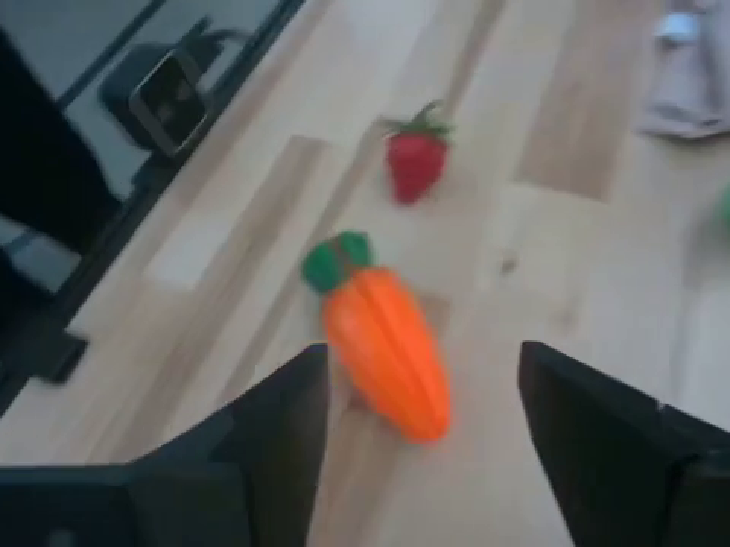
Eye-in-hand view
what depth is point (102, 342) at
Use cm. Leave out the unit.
24.6
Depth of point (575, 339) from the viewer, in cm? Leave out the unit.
20.6
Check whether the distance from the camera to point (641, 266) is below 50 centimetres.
Yes.
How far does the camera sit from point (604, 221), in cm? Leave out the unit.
23.1
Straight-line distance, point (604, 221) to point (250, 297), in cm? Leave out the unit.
17.4
